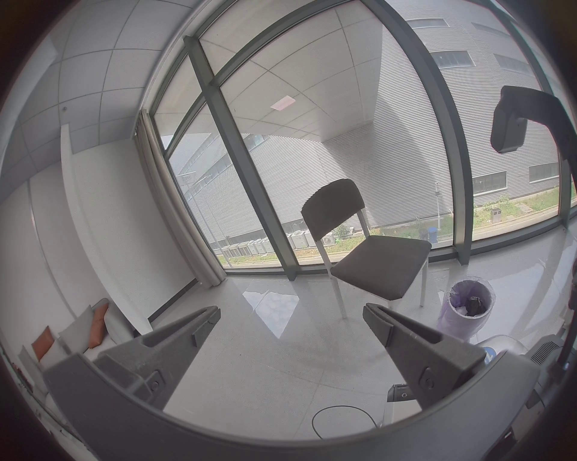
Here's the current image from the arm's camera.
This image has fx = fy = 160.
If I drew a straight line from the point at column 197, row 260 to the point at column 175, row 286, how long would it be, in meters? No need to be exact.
0.73
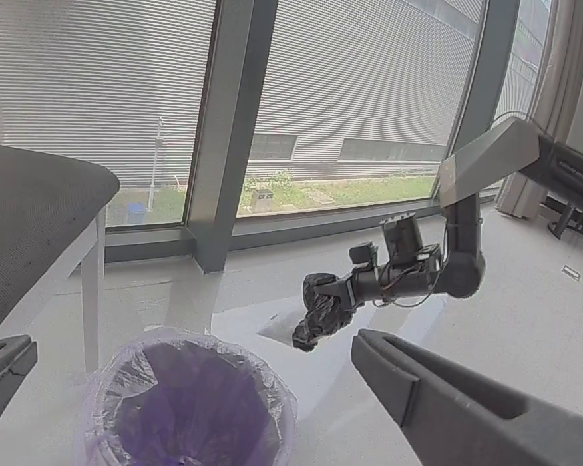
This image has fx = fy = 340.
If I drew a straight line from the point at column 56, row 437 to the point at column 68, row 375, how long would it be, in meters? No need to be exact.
0.12
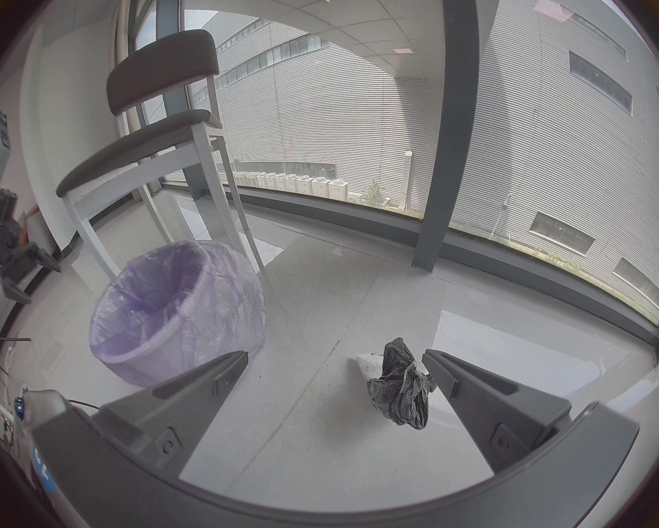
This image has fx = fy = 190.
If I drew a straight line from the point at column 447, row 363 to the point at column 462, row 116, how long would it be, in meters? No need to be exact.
0.39
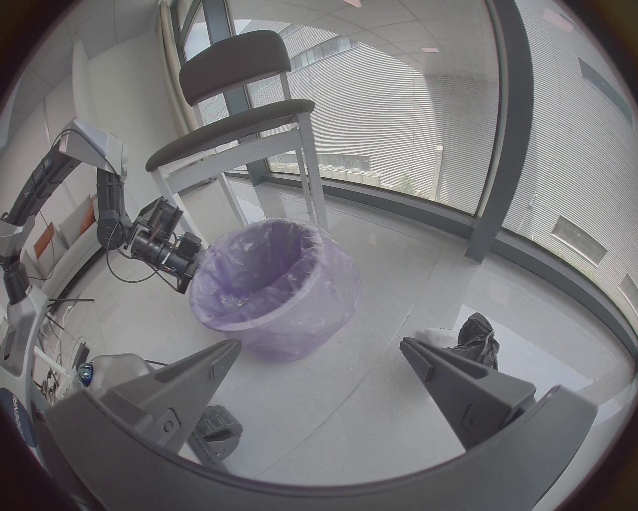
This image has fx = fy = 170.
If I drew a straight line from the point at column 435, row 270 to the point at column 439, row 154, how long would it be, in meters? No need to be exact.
0.38
